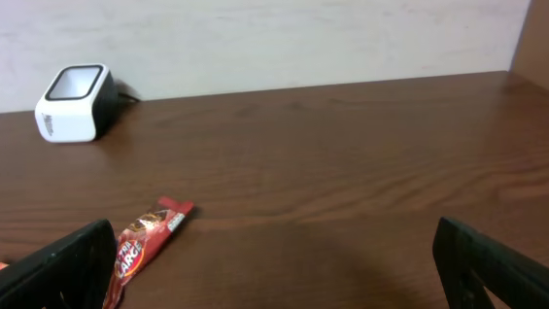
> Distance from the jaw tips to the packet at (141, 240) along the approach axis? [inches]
5.6 inches
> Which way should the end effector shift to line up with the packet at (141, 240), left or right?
left
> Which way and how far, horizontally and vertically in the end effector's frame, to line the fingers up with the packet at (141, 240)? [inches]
left 4.6 inches, down 5.2 inches
